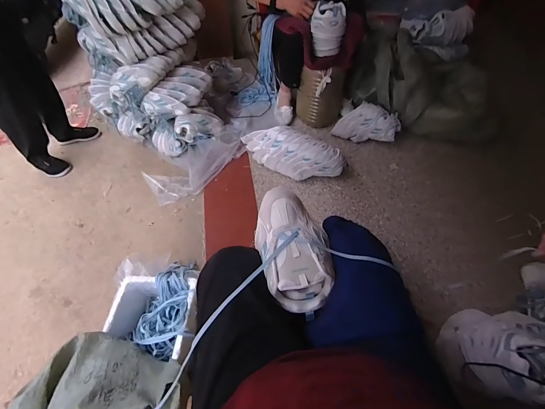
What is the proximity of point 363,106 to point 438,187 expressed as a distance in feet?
1.521

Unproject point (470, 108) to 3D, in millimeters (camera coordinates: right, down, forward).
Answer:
(836, -405, 1190)

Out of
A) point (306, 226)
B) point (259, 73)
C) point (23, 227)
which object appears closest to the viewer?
point (306, 226)

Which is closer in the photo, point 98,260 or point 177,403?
point 177,403

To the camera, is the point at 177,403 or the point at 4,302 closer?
the point at 177,403

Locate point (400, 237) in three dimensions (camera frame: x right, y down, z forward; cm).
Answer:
(46.6, 11.9, 101.7)

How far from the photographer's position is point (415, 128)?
4.164 ft

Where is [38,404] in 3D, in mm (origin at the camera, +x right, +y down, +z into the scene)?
(-544, 464, 629)

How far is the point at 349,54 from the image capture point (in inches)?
45.01

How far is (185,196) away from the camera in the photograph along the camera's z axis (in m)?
1.182

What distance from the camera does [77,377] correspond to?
0.646m

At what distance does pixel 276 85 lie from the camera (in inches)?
56.86

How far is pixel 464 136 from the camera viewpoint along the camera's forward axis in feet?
4.014

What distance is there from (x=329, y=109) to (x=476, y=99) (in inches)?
23.73

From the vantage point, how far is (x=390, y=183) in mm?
1165

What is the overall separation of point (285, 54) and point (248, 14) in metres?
0.469

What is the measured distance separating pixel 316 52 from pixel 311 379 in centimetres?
115.8

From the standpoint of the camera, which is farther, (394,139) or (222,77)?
(222,77)

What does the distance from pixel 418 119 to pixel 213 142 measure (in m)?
0.934

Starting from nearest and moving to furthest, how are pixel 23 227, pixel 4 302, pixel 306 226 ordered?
pixel 306 226 < pixel 4 302 < pixel 23 227

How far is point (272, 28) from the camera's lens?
1252 millimetres

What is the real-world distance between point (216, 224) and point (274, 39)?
0.885m

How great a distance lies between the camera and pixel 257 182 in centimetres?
119.2
